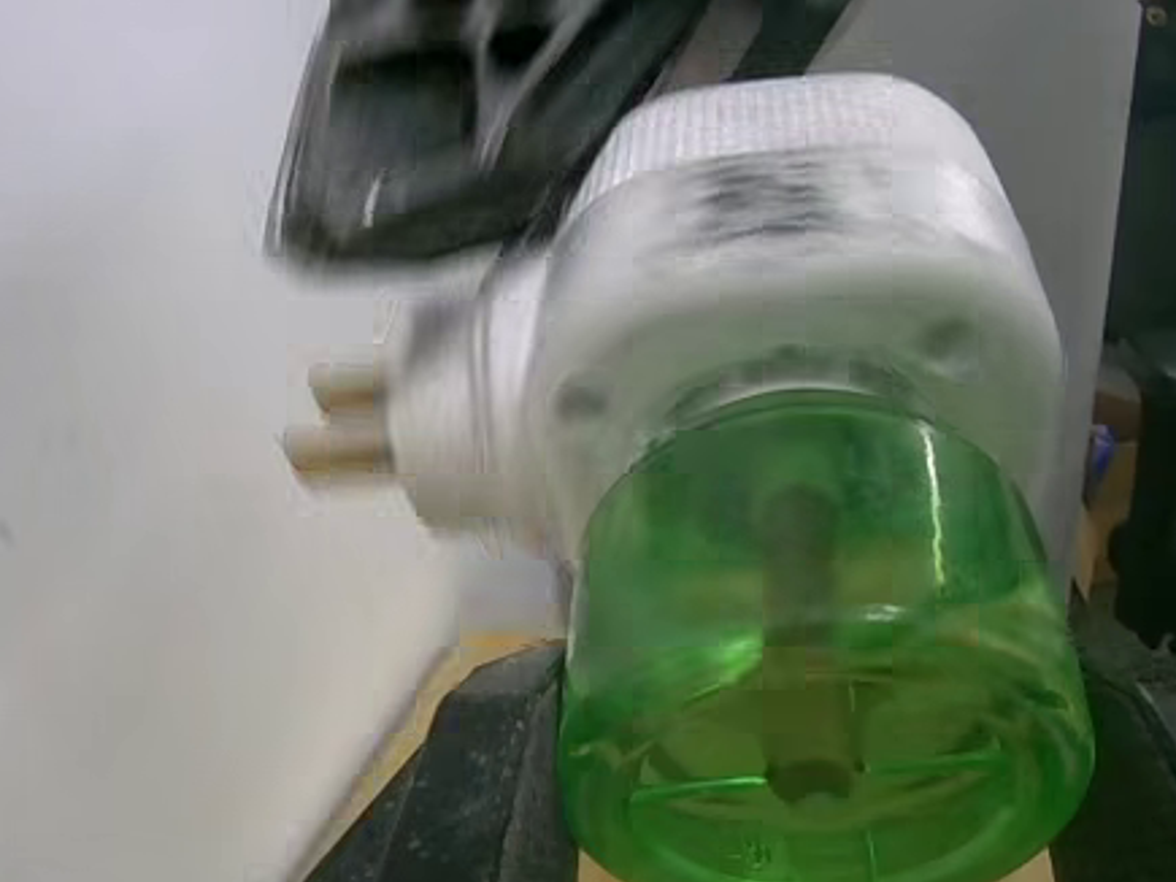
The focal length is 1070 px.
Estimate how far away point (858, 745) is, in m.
0.076
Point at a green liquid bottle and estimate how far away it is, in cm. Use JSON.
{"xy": [823, 704], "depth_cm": 7.3}
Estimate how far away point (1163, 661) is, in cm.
7.8
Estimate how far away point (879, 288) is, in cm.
8.3
